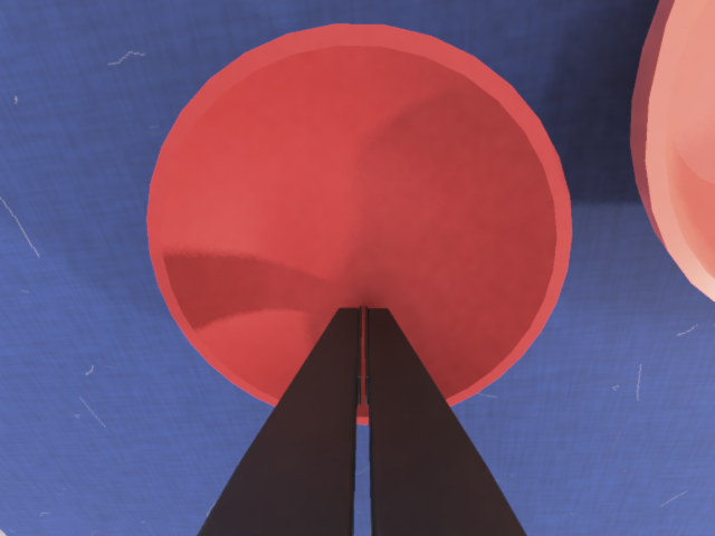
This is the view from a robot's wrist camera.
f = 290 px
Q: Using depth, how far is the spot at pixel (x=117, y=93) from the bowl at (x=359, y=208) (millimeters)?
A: roughly 70 mm
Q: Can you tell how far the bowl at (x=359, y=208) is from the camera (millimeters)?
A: roughly 82 mm
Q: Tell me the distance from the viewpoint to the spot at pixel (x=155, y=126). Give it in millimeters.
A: roughly 80 mm
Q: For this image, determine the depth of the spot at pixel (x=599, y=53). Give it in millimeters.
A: roughly 69 mm
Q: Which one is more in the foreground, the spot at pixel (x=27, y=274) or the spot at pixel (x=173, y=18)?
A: the spot at pixel (x=173, y=18)
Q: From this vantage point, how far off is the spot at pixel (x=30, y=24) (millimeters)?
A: roughly 72 mm
